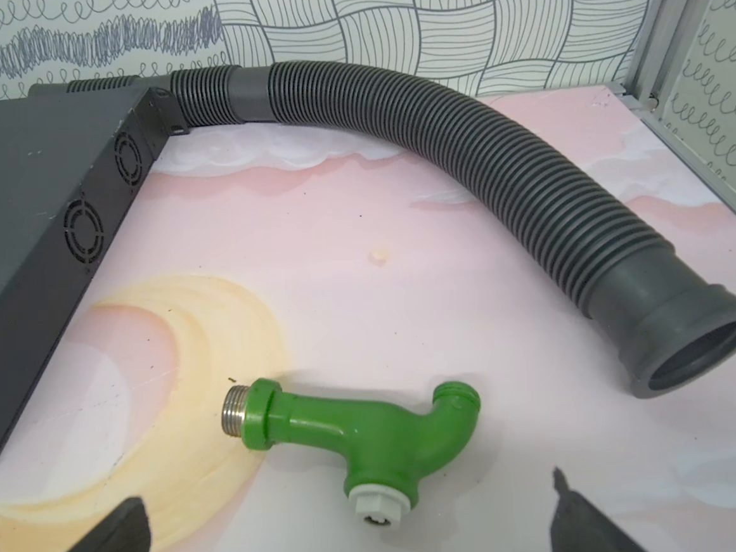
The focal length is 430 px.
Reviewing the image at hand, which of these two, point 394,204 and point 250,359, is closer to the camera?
point 250,359

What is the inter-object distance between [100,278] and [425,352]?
0.209 meters

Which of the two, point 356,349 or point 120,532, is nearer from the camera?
point 120,532

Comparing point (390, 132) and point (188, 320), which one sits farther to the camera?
point (390, 132)

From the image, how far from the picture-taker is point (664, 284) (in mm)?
180

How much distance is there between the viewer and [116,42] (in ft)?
1.234

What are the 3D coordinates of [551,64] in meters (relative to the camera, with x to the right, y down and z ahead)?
(0.179, -0.193, 0.428)

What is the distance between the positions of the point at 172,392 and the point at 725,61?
480mm

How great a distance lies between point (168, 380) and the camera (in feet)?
0.699

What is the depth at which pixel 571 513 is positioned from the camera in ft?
0.297

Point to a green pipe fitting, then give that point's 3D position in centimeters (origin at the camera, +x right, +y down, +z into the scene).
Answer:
(356, 431), at (-0.5, 5.7, 16.8)

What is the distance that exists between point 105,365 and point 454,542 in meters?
0.188

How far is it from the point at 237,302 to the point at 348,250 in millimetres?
75

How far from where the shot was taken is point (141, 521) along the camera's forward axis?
9.0 centimetres

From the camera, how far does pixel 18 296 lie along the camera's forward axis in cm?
20.5

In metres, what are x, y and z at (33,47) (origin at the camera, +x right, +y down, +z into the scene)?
(-0.305, -0.194, 0.373)

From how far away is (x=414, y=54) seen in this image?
0.407 metres

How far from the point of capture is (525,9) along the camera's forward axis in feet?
1.284
